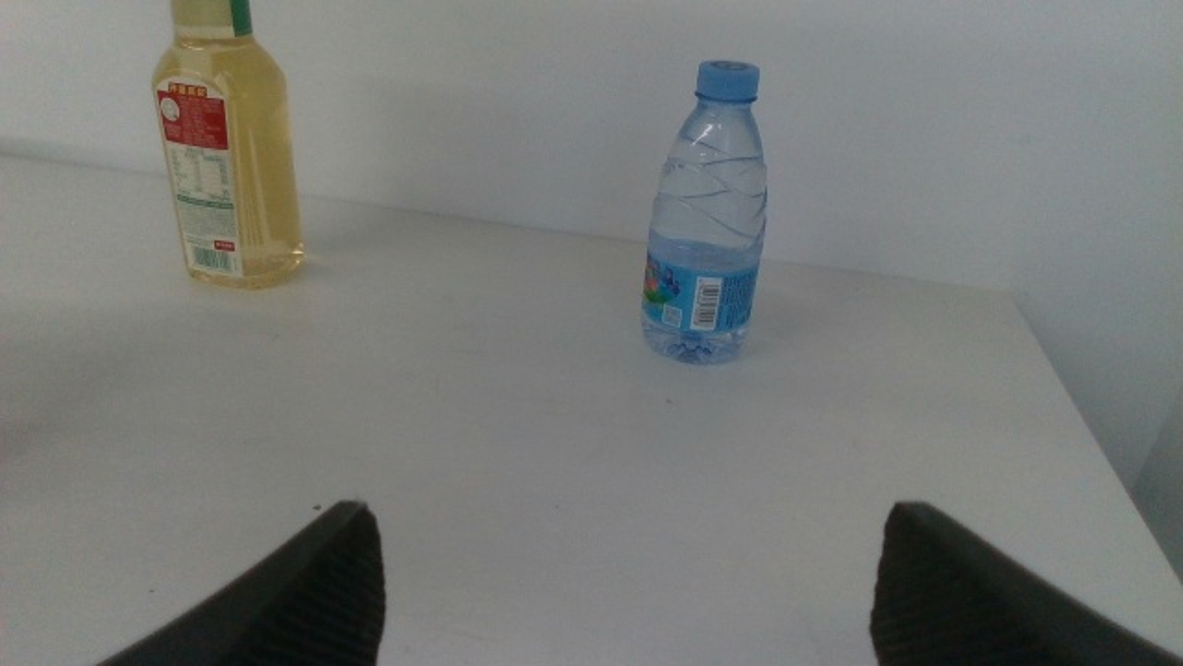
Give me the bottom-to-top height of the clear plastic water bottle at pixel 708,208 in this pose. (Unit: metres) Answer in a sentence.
As it sits, the clear plastic water bottle at pixel 708,208 is 0.165 m tall.
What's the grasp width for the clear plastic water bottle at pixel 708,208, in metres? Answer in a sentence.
From the image, the width of the clear plastic water bottle at pixel 708,208 is estimated at 0.061 m.
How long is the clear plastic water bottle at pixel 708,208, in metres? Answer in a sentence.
The longest measurement of the clear plastic water bottle at pixel 708,208 is around 0.167 m.
